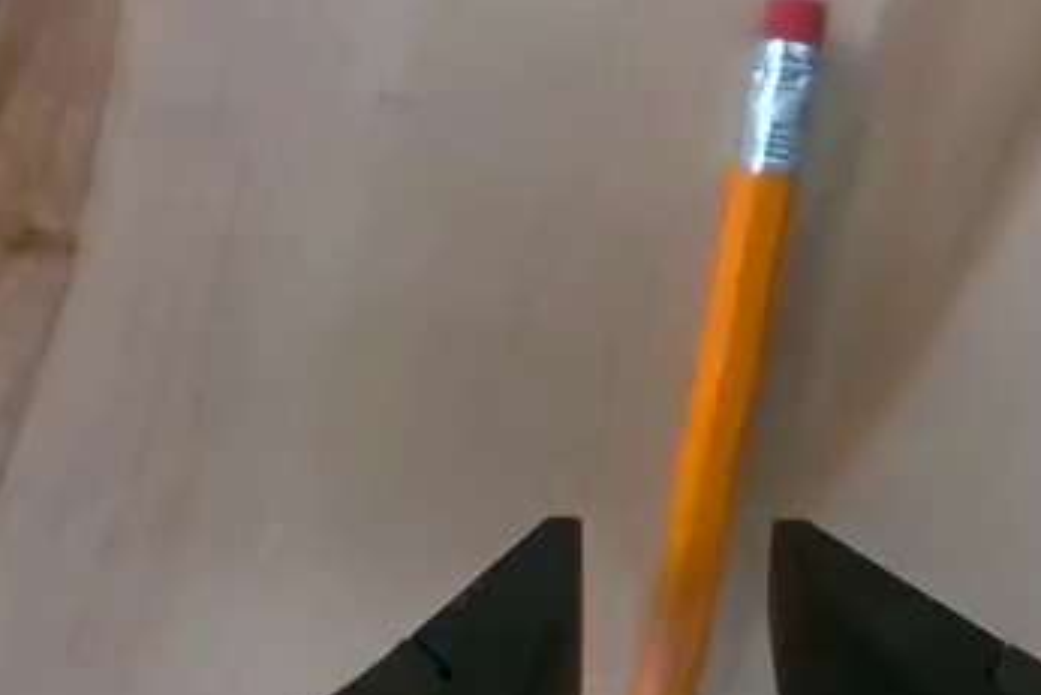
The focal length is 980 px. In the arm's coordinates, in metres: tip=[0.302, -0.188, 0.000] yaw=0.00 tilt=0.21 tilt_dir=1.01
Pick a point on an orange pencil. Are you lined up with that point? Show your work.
Orange pencil: at (759, 197)
Where the gripper would land: (675, 540)
Error right in the picture: about 0.010 m
Error up in the picture: about 0.041 m
Picture right, in the arm's axes = (cos(yaw), sin(yaw)) = (cos(0.00), sin(0.00)) = (1.000, 0.000)
Picture up, in the arm's axes = (-sin(yaw), cos(yaw)) = (0.000, 1.000)
Move = error right * picture right + error up * picture up = 0.010 * (1.000, 0.000) + 0.041 * (0.000, 1.000) = (0.010, 0.041) m
Target = tip + move = (0.302, -0.188) + (0.010, 0.041) = (0.312, -0.147) m
Distance to move = sqrt(0.010^2 + 0.041^2) = 0.042 m
Lined up (within 0.02 m)? 0.042 >= 0.02, so no
